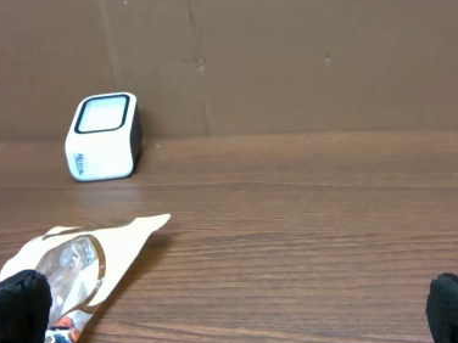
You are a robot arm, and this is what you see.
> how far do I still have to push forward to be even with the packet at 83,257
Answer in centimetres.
approx. 19.7 centimetres
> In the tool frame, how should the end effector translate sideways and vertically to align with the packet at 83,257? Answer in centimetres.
13.8 centimetres to the left / 15.7 centimetres down
